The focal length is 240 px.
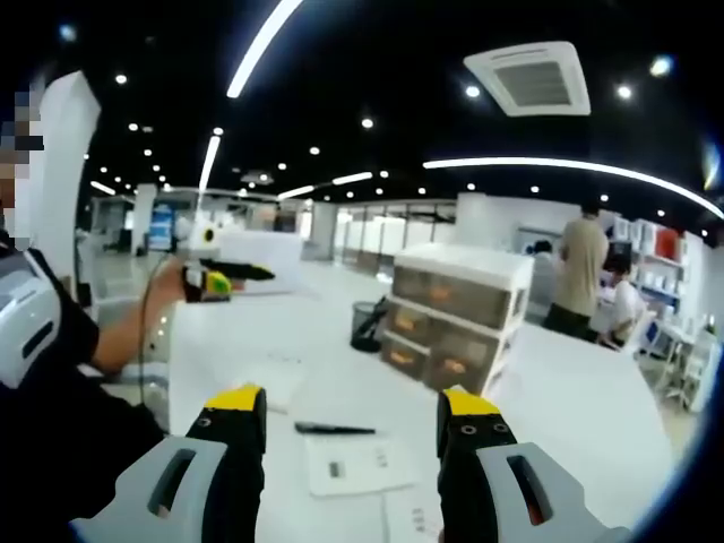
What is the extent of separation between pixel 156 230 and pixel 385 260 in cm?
552.3

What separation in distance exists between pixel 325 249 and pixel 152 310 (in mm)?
4750

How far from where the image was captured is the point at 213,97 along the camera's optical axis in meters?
2.003

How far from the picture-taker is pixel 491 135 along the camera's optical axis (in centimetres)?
243.2

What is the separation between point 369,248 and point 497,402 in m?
4.806

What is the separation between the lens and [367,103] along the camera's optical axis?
2.368 m

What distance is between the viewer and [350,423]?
28.2cm

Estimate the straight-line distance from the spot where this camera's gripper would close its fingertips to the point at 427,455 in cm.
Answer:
20.0

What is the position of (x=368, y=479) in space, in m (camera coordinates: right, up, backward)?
(0.013, -0.202, -0.183)

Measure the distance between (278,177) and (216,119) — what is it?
7.304ft

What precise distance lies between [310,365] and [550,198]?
529.3 cm

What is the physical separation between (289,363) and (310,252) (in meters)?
4.721

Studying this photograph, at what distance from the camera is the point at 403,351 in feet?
1.366

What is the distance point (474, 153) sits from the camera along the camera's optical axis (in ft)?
10.137

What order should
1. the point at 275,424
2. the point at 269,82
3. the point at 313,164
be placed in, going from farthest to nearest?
the point at 313,164
the point at 269,82
the point at 275,424

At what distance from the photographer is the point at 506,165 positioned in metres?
3.328

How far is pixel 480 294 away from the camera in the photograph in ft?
0.995

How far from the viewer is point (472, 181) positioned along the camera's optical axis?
4.305 meters

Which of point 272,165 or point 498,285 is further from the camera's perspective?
point 272,165

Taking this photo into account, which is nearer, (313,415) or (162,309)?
(313,415)

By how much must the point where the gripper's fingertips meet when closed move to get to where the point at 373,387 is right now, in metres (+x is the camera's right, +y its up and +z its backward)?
(0.019, -0.125, -0.249)

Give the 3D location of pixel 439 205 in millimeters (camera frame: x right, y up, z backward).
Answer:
(1833, 1645, -4854)

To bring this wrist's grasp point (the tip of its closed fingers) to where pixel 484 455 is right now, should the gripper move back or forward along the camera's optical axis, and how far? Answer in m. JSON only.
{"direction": "back", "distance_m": 0.079}

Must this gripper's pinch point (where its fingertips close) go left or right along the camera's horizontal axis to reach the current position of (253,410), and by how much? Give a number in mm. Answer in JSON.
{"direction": "left", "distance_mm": 53}

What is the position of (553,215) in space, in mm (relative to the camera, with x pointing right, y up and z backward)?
(3922, 1288, -3422)

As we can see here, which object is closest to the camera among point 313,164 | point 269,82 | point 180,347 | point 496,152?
point 180,347
